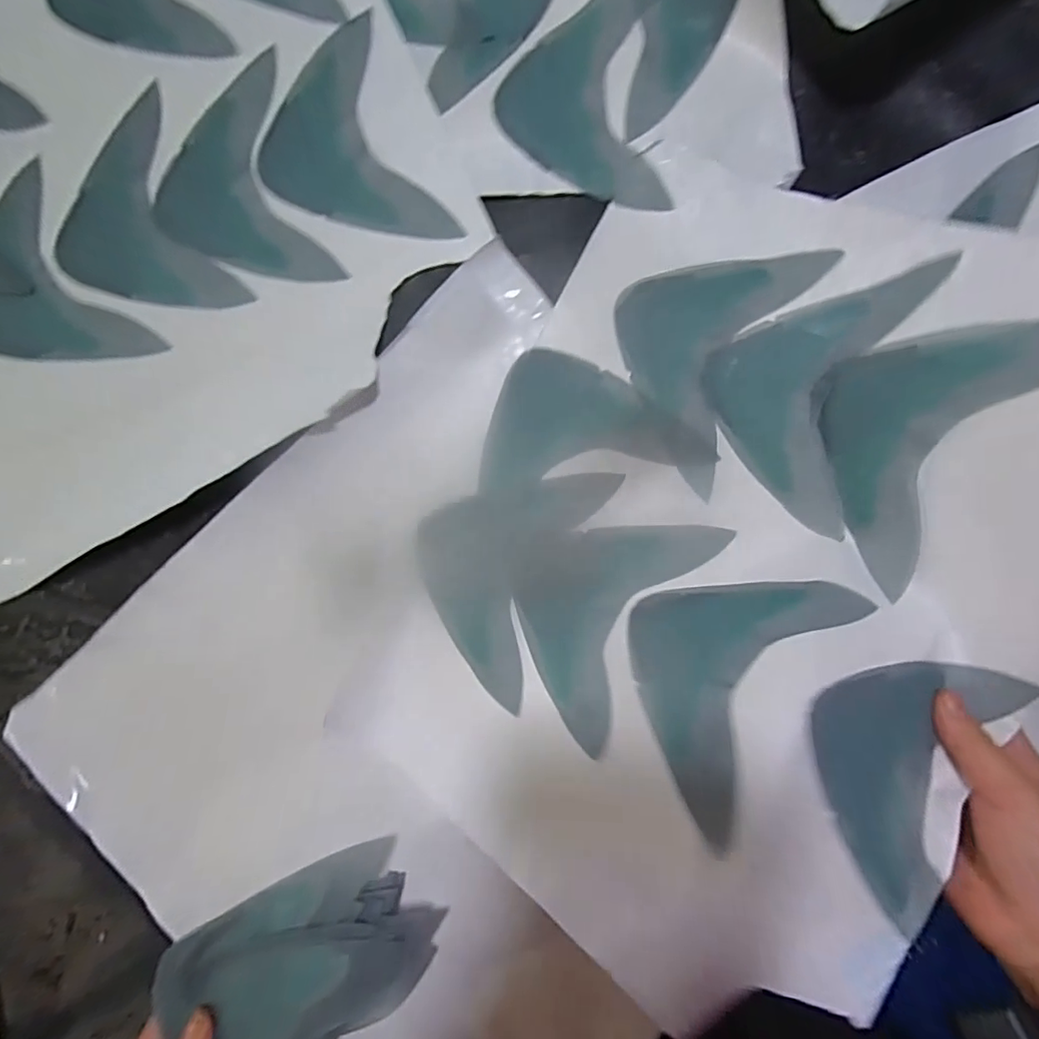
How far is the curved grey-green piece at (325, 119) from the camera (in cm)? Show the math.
Opposite edges: (359, 15), (455, 238)
True size ≈ 17.7 cm
Size in the image = √((455 − 359)² + (238 − 15)²) = 243 px
Focal length ≈ 530 px
Depth = focal length × true size ÷ size in the image = 530 × 17.7 ÷ 243 = 38.6 cm
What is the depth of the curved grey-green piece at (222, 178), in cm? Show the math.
Opposite edges: (264, 52), (339, 280)
True size ≈ 17.7 cm
Size in the image = √((339 − 264)² + (280 − 52)²) = 240 px
Depth = focal length × true size ÷ size in the image = 530 × 17.7 ÷ 240 = 39.1 cm
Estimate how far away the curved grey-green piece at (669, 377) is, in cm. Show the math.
Opposite edges: (836, 250), (699, 495)
True size ≈ 20.0 cm
Size in the image = √((836 − 699)² + (495 − 250)²) = 281 px
Depth = focal length × true size ÷ size in the image = 530 × 20.0 ÷ 281 = 37.7 cm
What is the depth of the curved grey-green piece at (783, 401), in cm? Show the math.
Opposite edges: (956, 255), (836, 540)
True size ≈ 21.3 cm
Size in the image = √((956 − 836)² + (540 − 255)²) = 309 px
Depth = focal length × true size ÷ size in the image = 530 × 21.3 ÷ 309 = 36.5 cm
